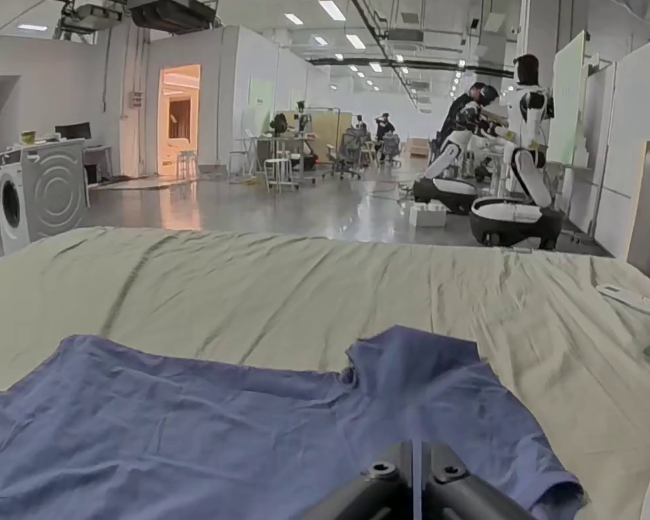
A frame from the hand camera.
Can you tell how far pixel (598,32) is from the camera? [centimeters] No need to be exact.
roughly 460 cm

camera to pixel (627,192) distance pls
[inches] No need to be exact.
roughly 83 in

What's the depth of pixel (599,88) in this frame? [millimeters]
roughly 2731 mm

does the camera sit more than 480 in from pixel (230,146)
no

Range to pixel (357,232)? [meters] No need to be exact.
roughly 3.28 m

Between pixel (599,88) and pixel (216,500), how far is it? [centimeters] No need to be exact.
roughly 409 cm

